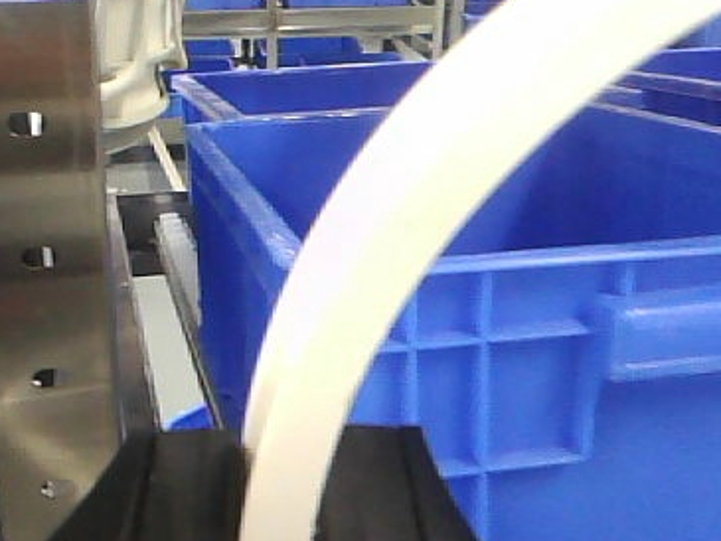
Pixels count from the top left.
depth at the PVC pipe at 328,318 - 9.1 centimetres
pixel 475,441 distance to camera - 36.4 centimetres
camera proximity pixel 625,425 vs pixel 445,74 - pixel 445,74
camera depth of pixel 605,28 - 8.6 centimetres
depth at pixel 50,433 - 34.2 centimetres
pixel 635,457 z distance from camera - 38.6 centimetres
